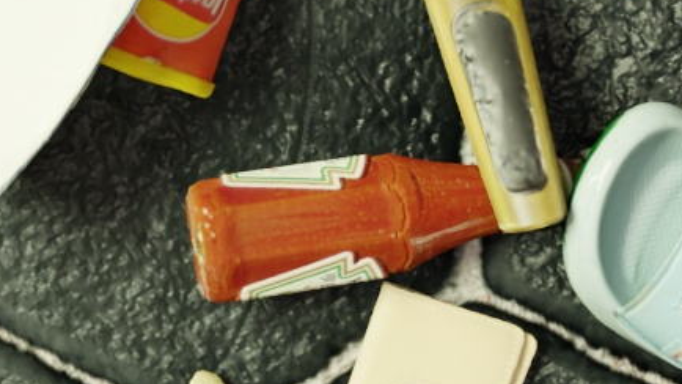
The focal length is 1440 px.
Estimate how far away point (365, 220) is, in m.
0.653
